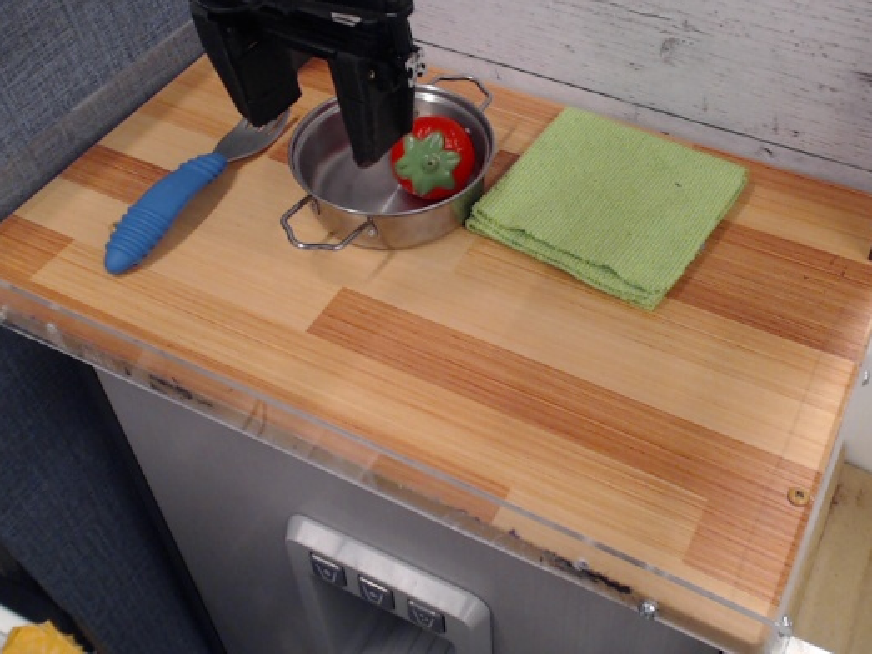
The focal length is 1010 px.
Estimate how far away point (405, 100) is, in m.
0.363
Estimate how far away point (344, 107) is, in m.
0.346
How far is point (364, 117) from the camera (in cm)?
34.3
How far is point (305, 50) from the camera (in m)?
0.354
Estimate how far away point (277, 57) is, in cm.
38.8
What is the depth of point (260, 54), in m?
0.380
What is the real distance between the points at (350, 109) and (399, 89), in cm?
2.5
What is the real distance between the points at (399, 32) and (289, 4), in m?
0.039
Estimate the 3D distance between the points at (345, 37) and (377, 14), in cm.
2.8
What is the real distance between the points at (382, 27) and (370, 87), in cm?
2.0
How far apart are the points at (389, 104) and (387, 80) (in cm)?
2.4
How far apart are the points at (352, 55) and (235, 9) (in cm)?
6.3
